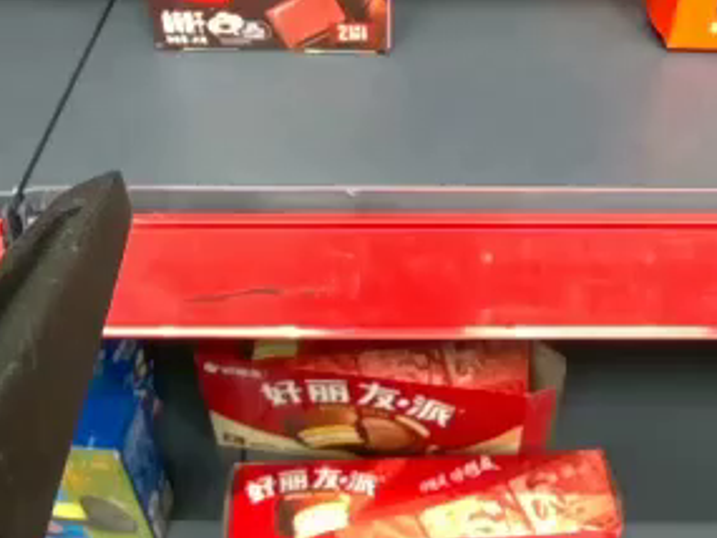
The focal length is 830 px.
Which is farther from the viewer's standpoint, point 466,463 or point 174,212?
point 466,463

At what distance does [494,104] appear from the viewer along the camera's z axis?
290 mm

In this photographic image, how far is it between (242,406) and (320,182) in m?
0.39

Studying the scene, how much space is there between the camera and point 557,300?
0.843 feet

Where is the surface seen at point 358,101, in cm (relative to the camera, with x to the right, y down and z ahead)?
(0.0, -6.1, 29.6)

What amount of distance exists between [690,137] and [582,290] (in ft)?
0.22

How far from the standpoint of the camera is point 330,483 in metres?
0.52

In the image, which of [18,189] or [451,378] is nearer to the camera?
[18,189]

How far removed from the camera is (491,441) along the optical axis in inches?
23.17

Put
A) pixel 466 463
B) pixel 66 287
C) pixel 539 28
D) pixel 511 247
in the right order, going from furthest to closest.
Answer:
pixel 466 463 > pixel 539 28 > pixel 511 247 > pixel 66 287

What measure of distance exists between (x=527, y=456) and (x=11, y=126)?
36.3 cm

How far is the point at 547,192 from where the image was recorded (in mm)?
254

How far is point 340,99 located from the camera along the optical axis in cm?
29.7

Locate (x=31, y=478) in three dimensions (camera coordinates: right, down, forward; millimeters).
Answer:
(-35, 22, 92)

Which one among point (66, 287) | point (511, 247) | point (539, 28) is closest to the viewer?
point (66, 287)

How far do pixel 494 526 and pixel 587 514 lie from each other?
0.185ft

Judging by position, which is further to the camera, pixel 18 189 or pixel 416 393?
pixel 416 393

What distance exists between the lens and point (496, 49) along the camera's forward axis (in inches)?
12.50

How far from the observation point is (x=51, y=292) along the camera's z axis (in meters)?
0.10

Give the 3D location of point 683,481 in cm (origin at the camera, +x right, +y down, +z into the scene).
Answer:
(24.2, 15.7, 61.6)

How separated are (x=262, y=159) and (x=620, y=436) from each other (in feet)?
1.52

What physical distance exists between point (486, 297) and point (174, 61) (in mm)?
155

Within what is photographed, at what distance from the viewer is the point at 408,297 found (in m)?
0.26
